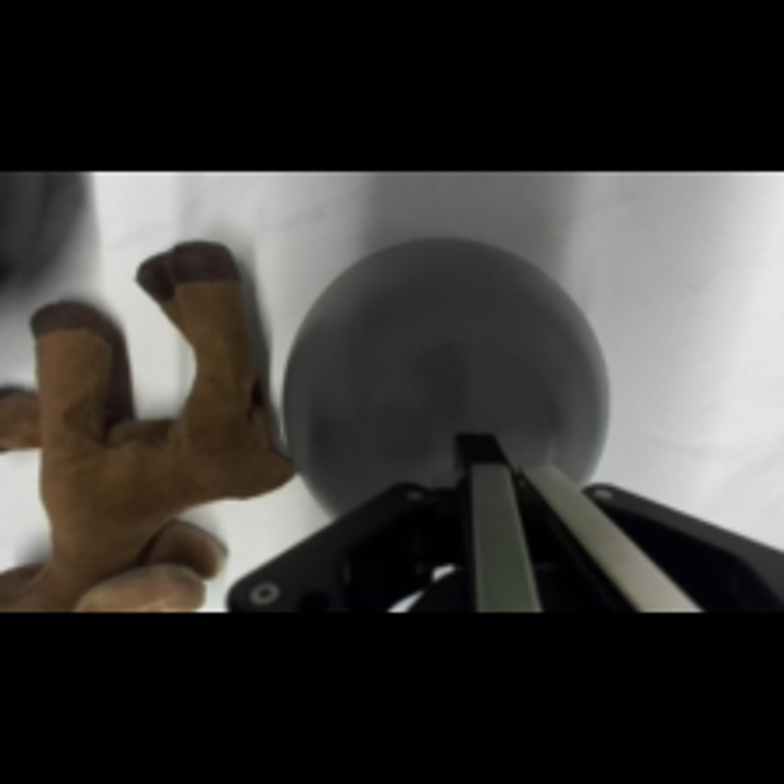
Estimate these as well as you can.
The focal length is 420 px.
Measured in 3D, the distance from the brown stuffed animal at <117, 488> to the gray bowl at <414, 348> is 15 centimeters.
